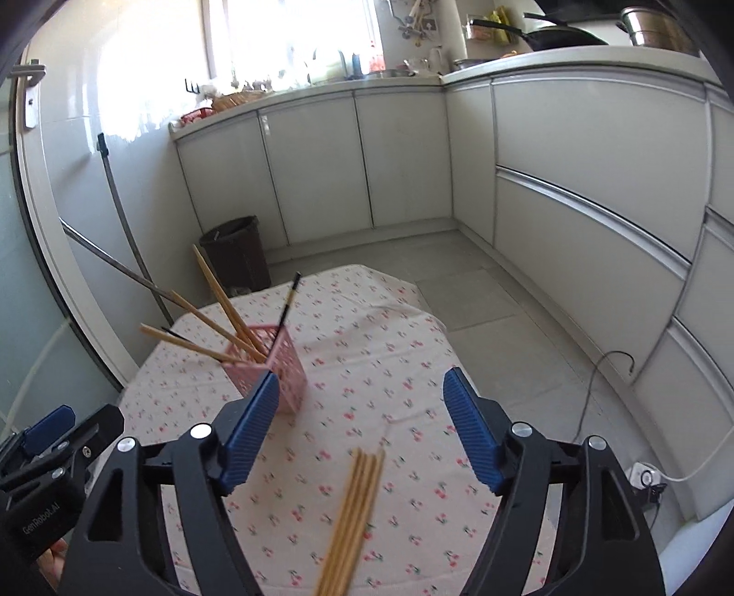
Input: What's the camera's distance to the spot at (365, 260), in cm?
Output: 124.8 centimeters.
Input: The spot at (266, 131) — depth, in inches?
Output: 38.2 inches.
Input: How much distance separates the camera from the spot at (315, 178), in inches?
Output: 44.3 inches.
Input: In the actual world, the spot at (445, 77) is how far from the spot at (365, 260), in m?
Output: 0.908 meters.
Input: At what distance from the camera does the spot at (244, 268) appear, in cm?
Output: 102.1 centimeters.
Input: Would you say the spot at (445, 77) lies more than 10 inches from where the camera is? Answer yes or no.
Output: Yes.
